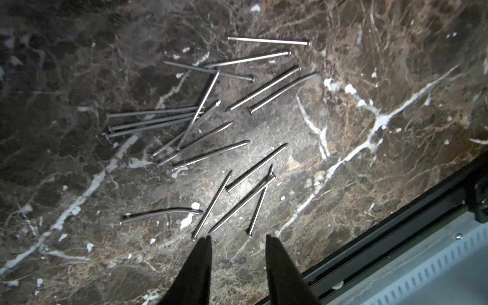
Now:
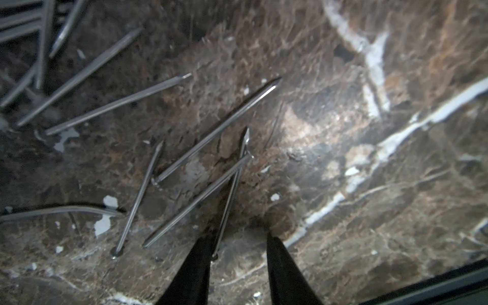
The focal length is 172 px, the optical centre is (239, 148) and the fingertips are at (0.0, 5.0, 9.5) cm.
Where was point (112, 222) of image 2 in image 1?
[193, 218]
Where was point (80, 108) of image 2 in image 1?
[192, 155]
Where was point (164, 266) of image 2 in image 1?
[218, 246]
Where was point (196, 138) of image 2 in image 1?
[248, 169]
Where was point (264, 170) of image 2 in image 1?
[278, 184]
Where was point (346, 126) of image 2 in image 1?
[313, 162]
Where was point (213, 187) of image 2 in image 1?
[253, 194]
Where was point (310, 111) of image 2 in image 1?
[299, 157]
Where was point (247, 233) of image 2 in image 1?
[268, 219]
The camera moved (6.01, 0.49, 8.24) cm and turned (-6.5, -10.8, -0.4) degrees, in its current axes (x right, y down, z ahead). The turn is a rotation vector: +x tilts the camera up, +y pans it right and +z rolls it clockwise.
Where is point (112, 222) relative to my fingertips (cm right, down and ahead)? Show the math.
Match in image 1: (193, 218)
Lens distortion: small
With the camera's turn undone = (193, 218) rotated by (6.5, 10.8, 0.4) degrees = (227, 194)
Shift in x = 227 - 112 = 115 px
Pixels from centre = 227 - 239 = -12 px
Depth = (focal length × move right - pixels from centre × move ahead) / shift = (172 × 6.01 - (-12) × 8.24) / 115 = (1033.72 - (-98.88)) / 115 = 1132.6 / 115 = 9.8 cm
Right of the camera ≈ -7.3 cm
Down from the camera ≈ 4.0 cm
Offset = (right, down, depth) - fingertips = (-7.3, 4.0, 9.8) - (0.0, 5.0, 9.5) = (-7.3, -1.0, 0.3) cm
Between the fingers? no
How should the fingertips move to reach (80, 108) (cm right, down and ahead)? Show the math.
Match in image 1: (192, 155)
Lens distortion: small
With the camera's turn undone = (192, 155) rotated by (6.5, 10.8, 0.4) degrees = (226, 135)
Shift in x = 226 - 80 = 146 px
Pixels from centre = 226 - 239 = -13 px
Depth = (focal length × move right - pixels from centre × move ahead) / shift = (172 × 6.01 - (-13) × 8.24) / 146 = (1033.72 - (-107.12)) / 146 = 1140.84 / 146 = 7.8 cm
Right of the camera = (x - centre x) × depth / focal length = (80 - 239) × 7.8 / 172 = -7.2 cm
Down from the camera = (y - centre y) × depth / focal length = (108 - 148) × 7.8 / 172 = -1.8 cm
Offset = (right, down, depth) - fingertips = (-7.2, -1.8, 7.8) - (0.0, 5.0, 9.5) = (-7.2, -6.8, -1.7) cm
Between the fingers? no
